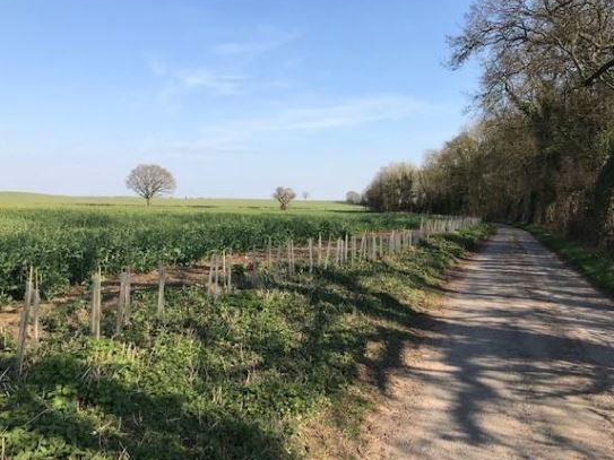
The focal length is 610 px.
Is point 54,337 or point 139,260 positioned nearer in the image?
point 54,337

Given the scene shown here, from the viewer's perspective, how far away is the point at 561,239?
36.7 m

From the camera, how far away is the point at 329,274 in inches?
567

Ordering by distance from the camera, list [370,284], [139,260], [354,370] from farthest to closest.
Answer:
[139,260] > [370,284] > [354,370]

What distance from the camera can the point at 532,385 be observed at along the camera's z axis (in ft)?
25.6

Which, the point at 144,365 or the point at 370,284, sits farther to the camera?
the point at 370,284

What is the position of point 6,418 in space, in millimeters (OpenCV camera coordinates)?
(-2349, 1474, 4784)

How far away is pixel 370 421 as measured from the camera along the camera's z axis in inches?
267

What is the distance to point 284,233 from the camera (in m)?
29.7

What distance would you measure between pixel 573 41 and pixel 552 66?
2658mm

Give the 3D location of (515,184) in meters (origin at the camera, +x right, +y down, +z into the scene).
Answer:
(22.78, -4.95, 67.26)

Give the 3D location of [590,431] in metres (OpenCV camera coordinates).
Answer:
(2.91, 2.06, 6.33)

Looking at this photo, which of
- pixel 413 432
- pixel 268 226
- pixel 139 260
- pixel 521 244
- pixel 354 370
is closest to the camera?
pixel 413 432

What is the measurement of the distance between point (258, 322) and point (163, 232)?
39.9 ft

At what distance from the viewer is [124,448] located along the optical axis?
16.0ft

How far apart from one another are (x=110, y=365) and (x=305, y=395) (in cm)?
215

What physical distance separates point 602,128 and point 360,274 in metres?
24.1

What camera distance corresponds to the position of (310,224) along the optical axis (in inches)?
1372

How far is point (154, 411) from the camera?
18.5 feet

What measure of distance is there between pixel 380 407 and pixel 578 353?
13.1 feet

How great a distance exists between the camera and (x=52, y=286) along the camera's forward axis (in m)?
12.7

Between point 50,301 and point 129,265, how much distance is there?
4.67 meters

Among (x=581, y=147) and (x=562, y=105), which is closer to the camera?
(x=562, y=105)
